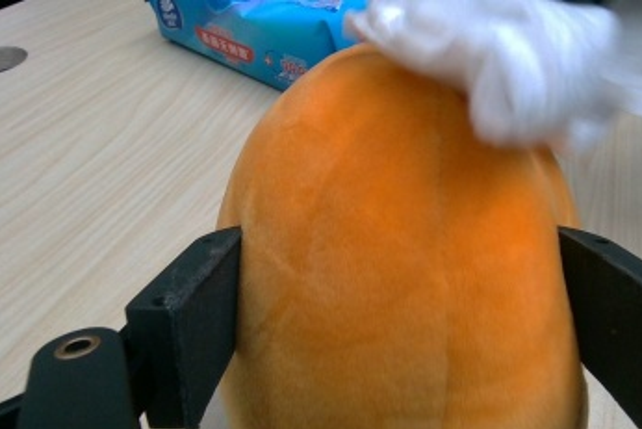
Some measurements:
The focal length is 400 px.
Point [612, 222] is 0.0 cm above the work surface.
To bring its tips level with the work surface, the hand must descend 7.3 cm.
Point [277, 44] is 4.0 cm above the work surface.
